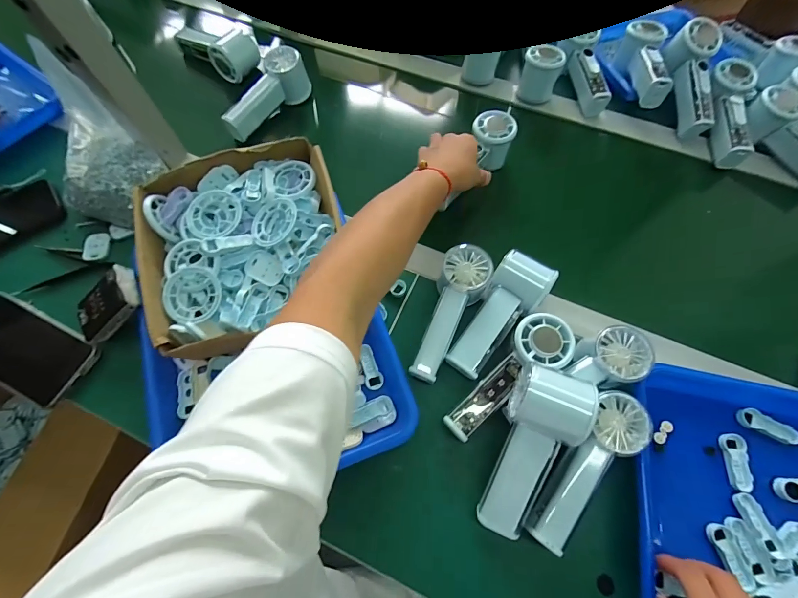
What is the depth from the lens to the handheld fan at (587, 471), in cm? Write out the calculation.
Edges: (636, 398), (546, 548)
Actual size across the view ~ 15.9 cm
Apparent size = sqrt((636 - 546)**2 + (548 - 398)**2) = 175 px
Focal length ~ 350 px
Distance = focal length * actual size / apparent size = 350 * 15.9 / 175 = 31.8 cm
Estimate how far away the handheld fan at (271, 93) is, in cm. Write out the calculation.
Edges: (221, 119), (303, 64)
Actual size across the view ~ 14.7 cm
Apparent size = sqrt((303 - 221)**2 + (119 - 64)**2) = 99 px
Distance = focal length * actual size / apparent size = 350 * 14.7 / 99 = 52.0 cm
